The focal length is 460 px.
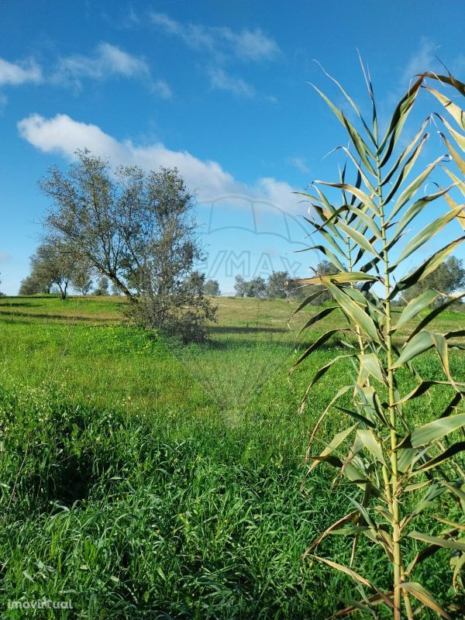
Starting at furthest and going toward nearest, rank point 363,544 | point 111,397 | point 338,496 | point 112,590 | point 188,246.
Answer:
point 188,246
point 111,397
point 338,496
point 363,544
point 112,590

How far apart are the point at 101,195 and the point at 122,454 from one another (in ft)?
51.9

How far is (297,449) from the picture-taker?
5.17 metres

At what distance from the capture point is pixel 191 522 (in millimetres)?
3580

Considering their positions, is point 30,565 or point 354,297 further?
point 30,565

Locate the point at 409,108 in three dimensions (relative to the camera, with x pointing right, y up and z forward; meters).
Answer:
(0.85, 0.97, 2.23)

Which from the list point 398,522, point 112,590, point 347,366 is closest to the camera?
point 398,522

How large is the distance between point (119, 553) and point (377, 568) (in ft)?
5.79

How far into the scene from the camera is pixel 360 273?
2232mm

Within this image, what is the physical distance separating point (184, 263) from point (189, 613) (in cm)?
791

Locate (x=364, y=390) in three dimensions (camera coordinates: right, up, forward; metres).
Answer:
(0.65, -0.40, 2.29)

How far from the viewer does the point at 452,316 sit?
38.8m

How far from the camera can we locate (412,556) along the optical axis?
316 cm

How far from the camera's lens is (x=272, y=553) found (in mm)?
3354

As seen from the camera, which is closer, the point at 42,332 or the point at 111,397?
the point at 111,397

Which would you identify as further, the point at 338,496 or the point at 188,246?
the point at 188,246

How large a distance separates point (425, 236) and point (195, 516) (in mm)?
2724

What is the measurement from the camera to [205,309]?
793 cm

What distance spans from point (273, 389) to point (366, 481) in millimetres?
6308

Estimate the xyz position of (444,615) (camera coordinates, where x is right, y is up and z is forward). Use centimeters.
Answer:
(84, -121, 183)

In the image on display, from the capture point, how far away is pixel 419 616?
2676 mm

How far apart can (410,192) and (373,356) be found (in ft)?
2.67

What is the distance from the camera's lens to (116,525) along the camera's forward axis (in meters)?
3.28
